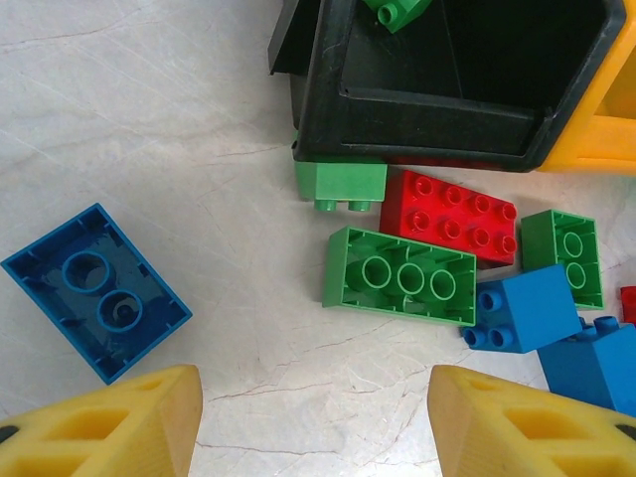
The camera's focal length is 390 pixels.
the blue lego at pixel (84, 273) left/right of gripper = left
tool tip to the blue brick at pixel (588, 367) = 6 inches
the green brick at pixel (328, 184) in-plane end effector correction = 0 inches to the right and 1 inch up
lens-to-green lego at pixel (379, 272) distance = 6 inches
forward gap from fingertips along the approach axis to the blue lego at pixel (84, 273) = 2 inches
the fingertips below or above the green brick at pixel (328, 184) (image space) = below
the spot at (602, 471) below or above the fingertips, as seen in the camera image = below
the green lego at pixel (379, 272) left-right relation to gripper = right
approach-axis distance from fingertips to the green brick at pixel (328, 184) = 3 inches
